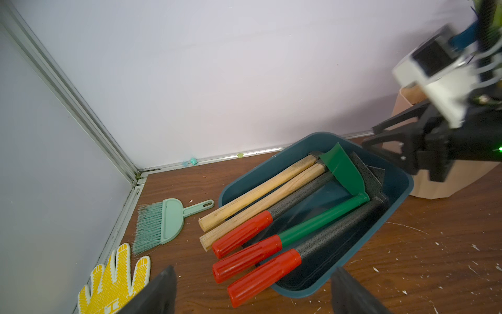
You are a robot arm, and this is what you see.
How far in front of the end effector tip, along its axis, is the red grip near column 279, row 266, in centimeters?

About 9.6 centimeters

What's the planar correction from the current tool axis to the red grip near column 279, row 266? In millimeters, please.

39 millimeters right and 127 millimeters down

